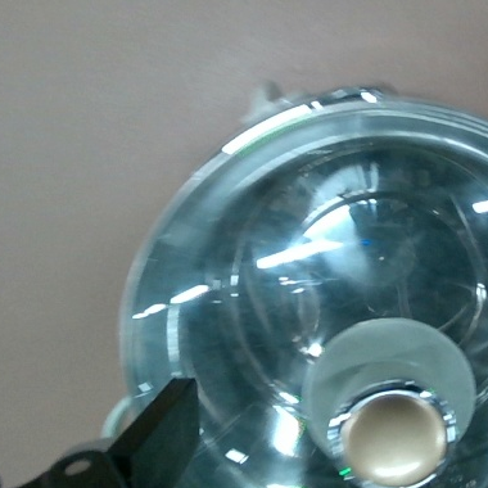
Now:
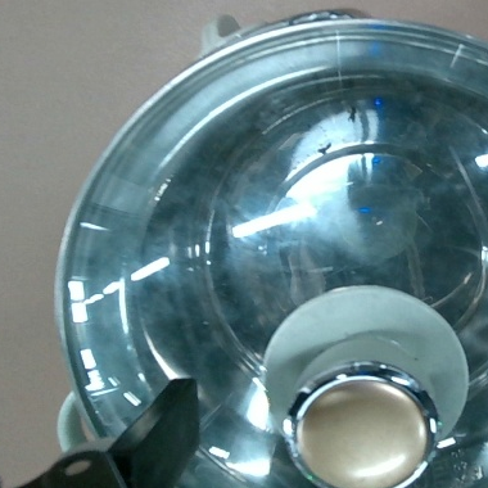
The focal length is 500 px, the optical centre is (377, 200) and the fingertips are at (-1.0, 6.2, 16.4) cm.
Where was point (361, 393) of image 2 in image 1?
[393, 405]
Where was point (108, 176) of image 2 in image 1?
[172, 221]
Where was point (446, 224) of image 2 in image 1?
[445, 262]
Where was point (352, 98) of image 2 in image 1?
[368, 153]
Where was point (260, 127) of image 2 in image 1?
[289, 177]
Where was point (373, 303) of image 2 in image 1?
[398, 332]
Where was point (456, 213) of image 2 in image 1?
[454, 253]
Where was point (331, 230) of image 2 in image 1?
[344, 264]
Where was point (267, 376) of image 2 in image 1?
[310, 392]
